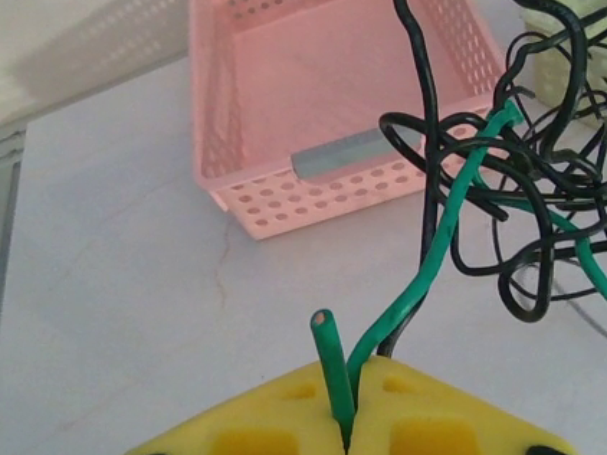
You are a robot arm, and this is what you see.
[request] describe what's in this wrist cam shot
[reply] Yellow gripper jaws are at a green cable on a pale surface, with a pink plastic basket and a tangle of black and green cables behind.
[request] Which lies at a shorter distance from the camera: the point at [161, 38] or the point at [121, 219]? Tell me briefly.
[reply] Looks like the point at [121, 219].
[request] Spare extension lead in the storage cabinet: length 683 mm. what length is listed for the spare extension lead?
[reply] The spare extension lead is listed at 683 mm.
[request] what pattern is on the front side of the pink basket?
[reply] It has rows of small round holes.
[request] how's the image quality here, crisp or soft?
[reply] a bit soft and grainy
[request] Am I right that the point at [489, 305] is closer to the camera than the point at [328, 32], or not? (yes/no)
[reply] yes
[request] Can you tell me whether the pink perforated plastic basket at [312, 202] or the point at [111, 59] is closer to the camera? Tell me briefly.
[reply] Pretty sure it's the pink perforated plastic basket at [312, 202].
